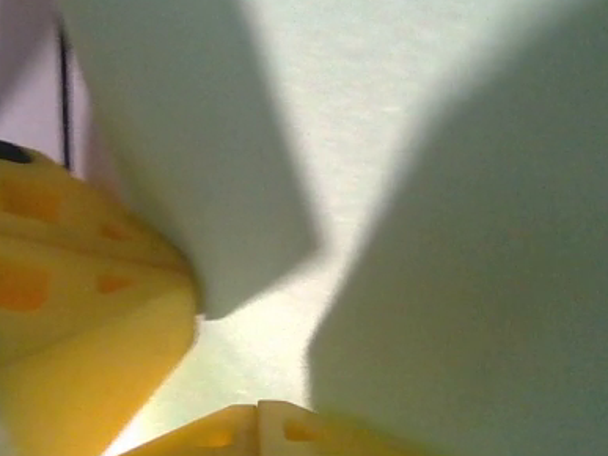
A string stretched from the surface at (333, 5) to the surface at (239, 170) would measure 28mm.
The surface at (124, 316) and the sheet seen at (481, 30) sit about 57mm from each other.
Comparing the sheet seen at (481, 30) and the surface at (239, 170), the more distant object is the surface at (239, 170).
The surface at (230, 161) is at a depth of 92mm.
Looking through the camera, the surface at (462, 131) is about 70mm away.
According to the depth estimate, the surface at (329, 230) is 84mm from the camera.
